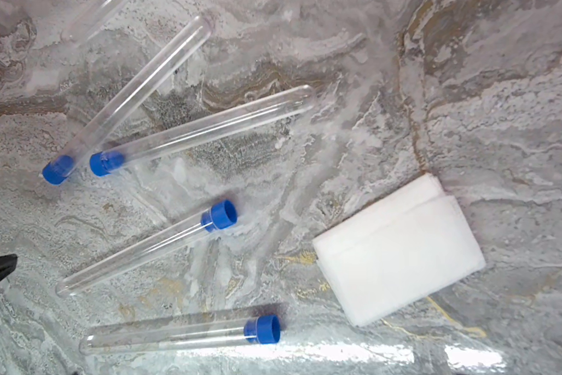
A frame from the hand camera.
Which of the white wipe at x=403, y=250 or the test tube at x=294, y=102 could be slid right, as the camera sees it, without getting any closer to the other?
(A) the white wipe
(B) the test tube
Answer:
(A)
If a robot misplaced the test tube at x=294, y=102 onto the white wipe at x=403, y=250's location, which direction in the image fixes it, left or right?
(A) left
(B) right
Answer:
(A)
